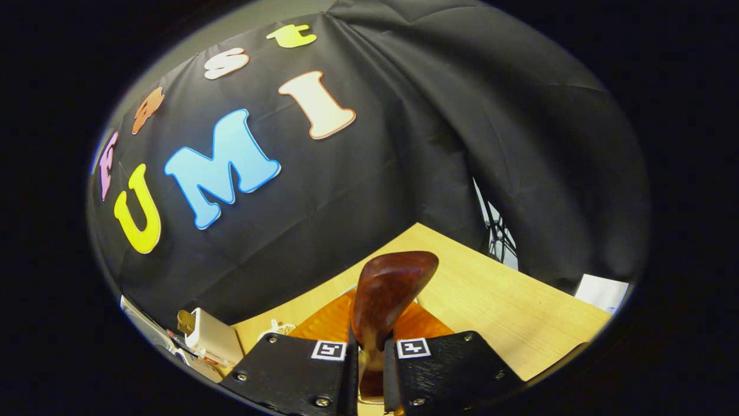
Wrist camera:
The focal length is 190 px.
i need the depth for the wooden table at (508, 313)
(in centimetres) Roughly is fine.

Around 19 cm.

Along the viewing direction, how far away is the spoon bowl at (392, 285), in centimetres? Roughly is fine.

Somewhere near 7 cm.

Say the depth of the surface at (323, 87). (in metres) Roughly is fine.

Approximately 0.51 m.

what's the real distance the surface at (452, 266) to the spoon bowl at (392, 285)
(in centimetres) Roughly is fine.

It's about 33 cm.

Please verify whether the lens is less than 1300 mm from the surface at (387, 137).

Yes

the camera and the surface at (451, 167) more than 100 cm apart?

No

